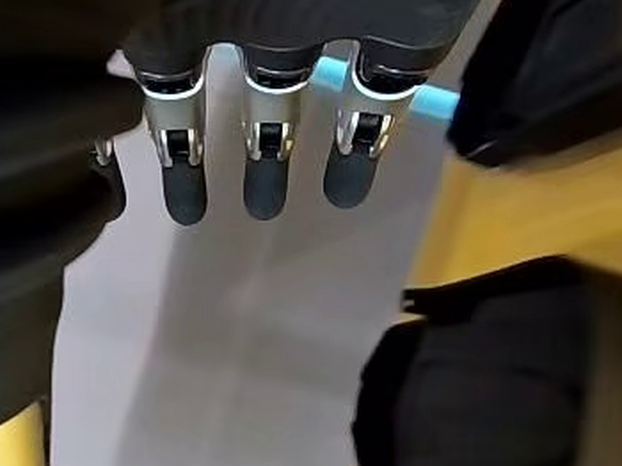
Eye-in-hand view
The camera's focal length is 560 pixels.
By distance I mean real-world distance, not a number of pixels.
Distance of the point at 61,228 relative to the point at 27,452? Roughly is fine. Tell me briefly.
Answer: approx 33 millimetres
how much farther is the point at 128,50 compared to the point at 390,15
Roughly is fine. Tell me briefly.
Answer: Approximately 35 millimetres.
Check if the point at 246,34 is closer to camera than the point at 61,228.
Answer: no
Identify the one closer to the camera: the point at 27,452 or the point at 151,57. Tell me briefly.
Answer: That would be the point at 27,452.
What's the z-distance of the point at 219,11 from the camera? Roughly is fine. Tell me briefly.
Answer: Looks like 88 millimetres.
